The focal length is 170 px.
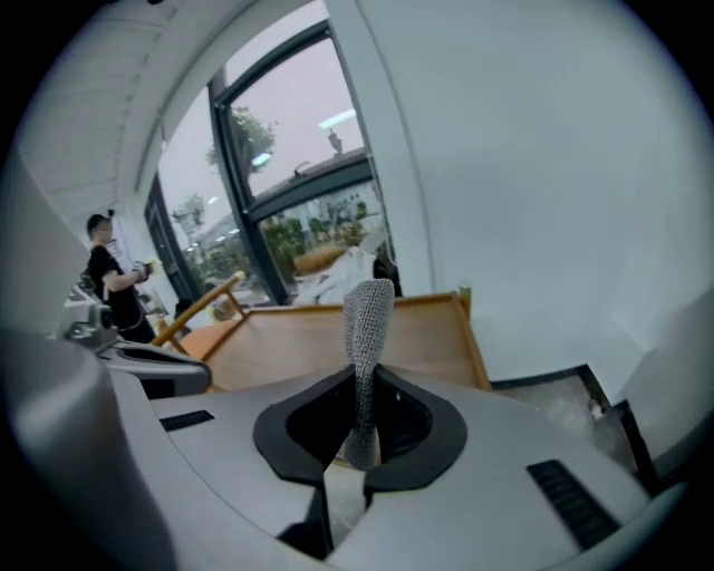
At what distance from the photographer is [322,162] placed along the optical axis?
68.0 centimetres

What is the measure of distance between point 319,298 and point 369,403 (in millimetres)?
684

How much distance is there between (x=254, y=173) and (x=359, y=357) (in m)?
1.17

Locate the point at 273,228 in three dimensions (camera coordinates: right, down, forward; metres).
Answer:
(-0.586, -0.360, 0.979)

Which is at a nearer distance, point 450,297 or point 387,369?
point 387,369

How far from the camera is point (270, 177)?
77.7 centimetres

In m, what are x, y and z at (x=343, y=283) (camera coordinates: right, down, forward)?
(-0.079, 0.001, 0.608)

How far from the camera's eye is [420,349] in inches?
9.40

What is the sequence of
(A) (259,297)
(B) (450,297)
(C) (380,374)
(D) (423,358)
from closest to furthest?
(C) (380,374) → (D) (423,358) → (B) (450,297) → (A) (259,297)

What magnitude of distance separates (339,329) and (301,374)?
0.11 meters

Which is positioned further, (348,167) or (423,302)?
(348,167)

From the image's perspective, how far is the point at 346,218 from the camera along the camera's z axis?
2.797 ft

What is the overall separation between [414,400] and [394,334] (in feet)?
0.74

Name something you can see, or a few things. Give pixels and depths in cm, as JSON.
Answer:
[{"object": "cloth", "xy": [365, 323], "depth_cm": 10.7}]

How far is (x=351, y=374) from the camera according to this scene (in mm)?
91

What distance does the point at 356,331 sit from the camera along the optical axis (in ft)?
0.35

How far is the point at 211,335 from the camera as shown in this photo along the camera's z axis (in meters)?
0.66

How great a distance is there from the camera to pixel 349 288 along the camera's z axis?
1.957 feet
